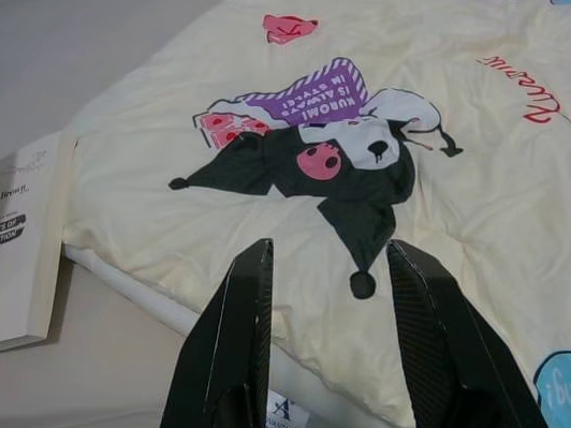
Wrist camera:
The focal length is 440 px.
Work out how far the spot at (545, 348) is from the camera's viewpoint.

The spot at (545, 348) sits about 0.293 m away.

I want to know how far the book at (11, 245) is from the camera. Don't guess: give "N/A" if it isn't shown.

Depth: 0.401 m.

